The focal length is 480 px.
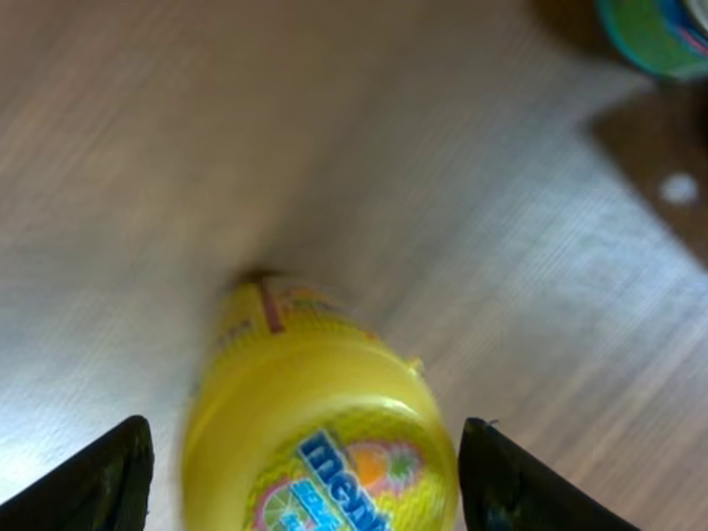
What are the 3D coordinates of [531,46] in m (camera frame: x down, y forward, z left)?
(-0.080, 0.180, -0.064)

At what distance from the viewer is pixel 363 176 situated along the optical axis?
17.4 centimetres

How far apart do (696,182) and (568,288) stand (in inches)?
2.63

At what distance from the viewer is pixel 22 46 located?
0.467ft

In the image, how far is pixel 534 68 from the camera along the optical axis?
0.181 meters

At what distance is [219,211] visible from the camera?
0.541 feet

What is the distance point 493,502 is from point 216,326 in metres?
0.117

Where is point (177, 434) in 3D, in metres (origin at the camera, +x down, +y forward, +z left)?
(0.064, 0.175, 0.067)

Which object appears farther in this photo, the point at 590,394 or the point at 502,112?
the point at 590,394

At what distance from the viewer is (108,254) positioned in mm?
159

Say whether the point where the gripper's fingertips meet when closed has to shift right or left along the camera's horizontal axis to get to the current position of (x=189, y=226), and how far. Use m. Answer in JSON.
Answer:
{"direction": "left", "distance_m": 0.048}

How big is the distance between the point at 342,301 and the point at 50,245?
105 mm

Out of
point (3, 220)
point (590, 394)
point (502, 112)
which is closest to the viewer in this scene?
point (3, 220)

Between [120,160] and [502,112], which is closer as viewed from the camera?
[120,160]

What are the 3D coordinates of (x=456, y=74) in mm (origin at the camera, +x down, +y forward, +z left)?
(-69, 175, -36)

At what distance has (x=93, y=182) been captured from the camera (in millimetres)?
154

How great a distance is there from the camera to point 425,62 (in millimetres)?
172

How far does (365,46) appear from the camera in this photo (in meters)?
0.166

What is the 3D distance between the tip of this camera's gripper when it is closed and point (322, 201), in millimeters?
97

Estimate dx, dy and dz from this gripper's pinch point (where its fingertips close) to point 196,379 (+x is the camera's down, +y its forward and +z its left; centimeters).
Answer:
(0.8, 7.8, 4.8)

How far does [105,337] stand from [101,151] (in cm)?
6.5

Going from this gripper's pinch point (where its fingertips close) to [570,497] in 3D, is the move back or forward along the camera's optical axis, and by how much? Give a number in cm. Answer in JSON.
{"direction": "back", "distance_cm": 2.9}

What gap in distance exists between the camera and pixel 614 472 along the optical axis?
0.222 metres

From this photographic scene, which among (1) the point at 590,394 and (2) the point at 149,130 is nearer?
(2) the point at 149,130

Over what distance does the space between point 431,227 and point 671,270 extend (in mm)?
106

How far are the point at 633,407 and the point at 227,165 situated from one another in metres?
0.197

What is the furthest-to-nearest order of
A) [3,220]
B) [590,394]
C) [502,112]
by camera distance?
[590,394] → [502,112] → [3,220]
